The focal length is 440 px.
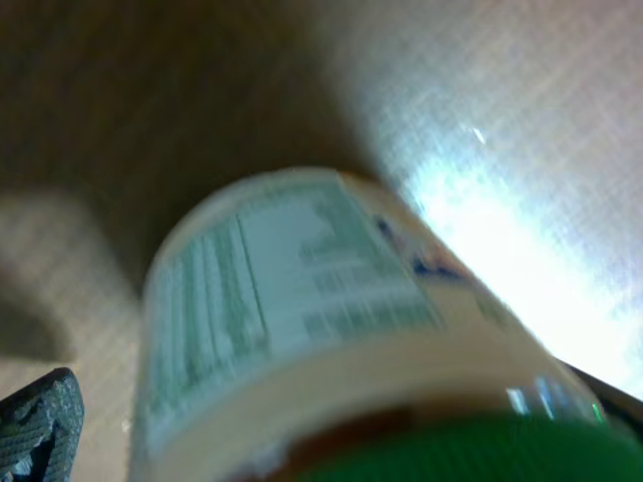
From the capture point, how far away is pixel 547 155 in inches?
4.20

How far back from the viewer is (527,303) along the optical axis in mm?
133

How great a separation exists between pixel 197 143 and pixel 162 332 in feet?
0.118

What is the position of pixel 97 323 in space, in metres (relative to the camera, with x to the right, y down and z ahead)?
(-0.052, 0.019, 0.097)

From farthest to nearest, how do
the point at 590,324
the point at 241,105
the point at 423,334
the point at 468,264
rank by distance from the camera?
the point at 590,324
the point at 468,264
the point at 241,105
the point at 423,334

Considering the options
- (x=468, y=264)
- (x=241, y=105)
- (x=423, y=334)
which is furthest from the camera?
(x=468, y=264)

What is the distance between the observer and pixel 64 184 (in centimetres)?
7.9

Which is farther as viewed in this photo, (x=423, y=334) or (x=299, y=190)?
(x=299, y=190)

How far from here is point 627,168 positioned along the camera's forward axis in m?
0.115

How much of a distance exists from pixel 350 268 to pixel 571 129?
7.2cm

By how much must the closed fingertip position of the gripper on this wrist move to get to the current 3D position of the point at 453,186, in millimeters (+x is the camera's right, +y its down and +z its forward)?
(38, -47, 9)

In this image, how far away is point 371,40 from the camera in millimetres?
82

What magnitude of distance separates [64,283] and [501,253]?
0.353ft

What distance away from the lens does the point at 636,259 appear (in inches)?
5.33

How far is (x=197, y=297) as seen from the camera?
0.229 feet

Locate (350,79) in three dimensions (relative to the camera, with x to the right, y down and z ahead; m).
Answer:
(0.005, -0.031, 0.084)

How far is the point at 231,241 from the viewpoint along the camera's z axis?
7.6 cm

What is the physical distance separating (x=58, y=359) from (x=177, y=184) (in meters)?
0.054

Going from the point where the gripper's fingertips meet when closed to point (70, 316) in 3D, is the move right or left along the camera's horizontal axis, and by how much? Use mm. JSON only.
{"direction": "left", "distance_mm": 50}

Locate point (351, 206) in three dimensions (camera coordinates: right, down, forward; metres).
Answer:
(0.005, -0.006, 0.081)

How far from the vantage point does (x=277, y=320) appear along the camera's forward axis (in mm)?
60

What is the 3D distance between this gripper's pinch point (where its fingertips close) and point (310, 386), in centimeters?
4.6

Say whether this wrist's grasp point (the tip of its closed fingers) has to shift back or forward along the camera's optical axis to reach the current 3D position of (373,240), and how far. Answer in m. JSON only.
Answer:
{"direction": "back", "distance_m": 0.022}

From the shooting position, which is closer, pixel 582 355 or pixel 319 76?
pixel 319 76

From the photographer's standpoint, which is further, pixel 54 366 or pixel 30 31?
pixel 54 366
